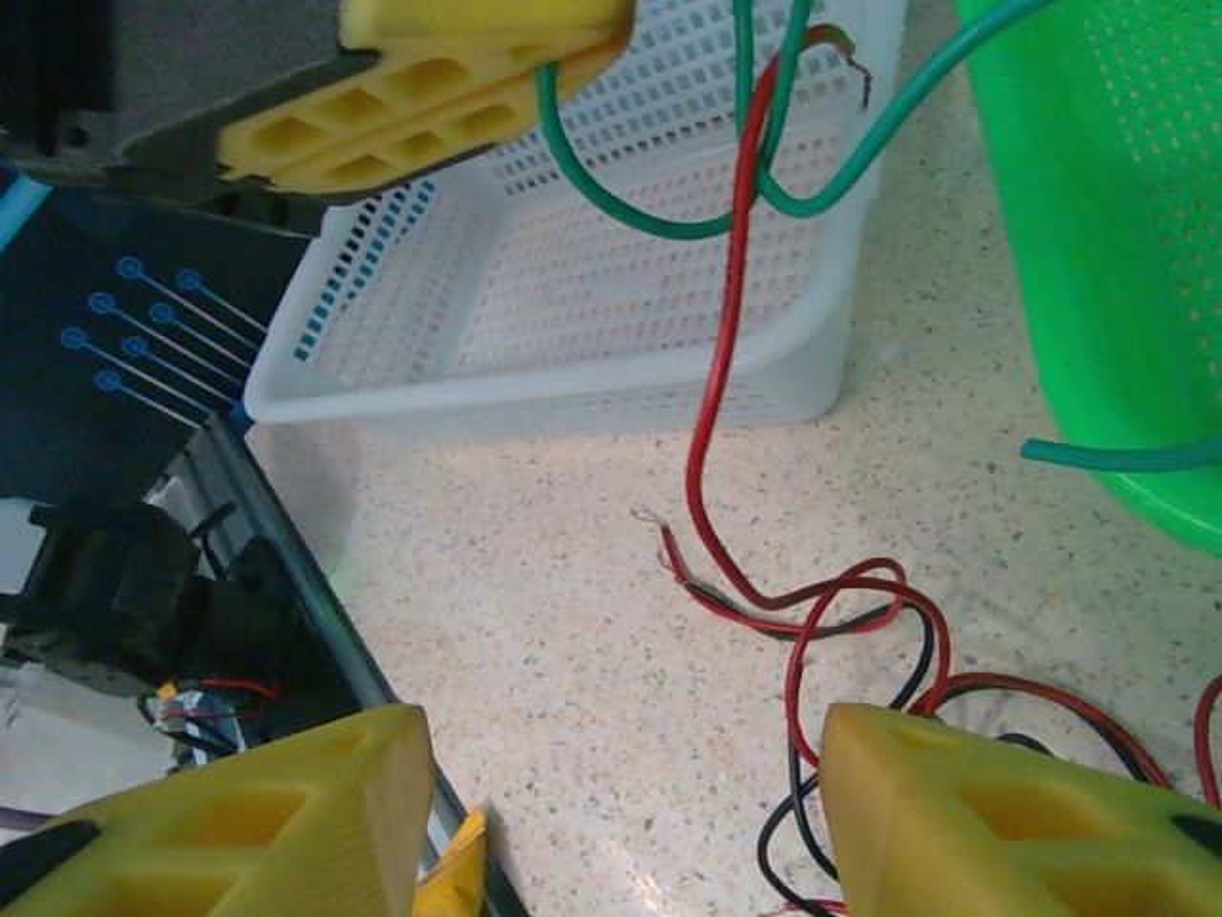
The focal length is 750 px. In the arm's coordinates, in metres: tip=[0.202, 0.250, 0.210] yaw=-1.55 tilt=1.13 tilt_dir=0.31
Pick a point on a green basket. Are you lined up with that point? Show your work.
Green basket: at (1100, 90)
Where the gripper would land, going straight down: (951, 871)
Gap right in the picture ≈ 0.136 m
Gap up in the picture ≈ 0.294 m
Picture right, in the arm's axes = (cos(yaw), sin(yaw)) = (cos(-1.55), sin(-1.55)) = (0.021, -1.000)
Picture up, in the arm's axes = (-sin(yaw), cos(yaw)) = (1.000, 0.021)
Move = gap right × picture right + gap up × picture up = 0.136 × (0.021, -1.000) + 0.294 × (1.000, 0.021) = (0.297, -0.130) m
New position = tip + move = (0.202, 0.250) + (0.297, -0.130) = (0.499, 0.120) m
Length of the move = √(0.297² + (-0.130)²) = 0.324 m
Lined up (within 0.02 m)? 0.324 ≥ 0.02, so no
